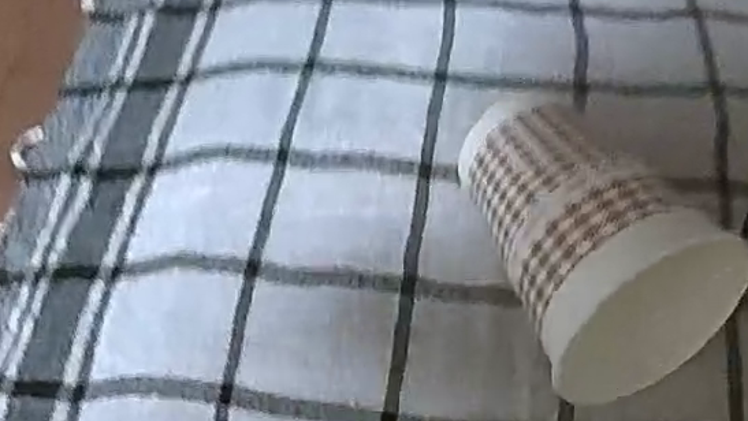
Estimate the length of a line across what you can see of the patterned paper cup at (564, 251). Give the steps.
Actual size ≈ 10.6 cm
Edges: (458, 170), (697, 354)
Size in pixels = sqrt((697 - 458)^2 + (354 - 170)^2) = 302 px
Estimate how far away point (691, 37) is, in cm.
36.2
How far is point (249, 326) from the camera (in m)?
0.312
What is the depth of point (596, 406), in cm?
27.2
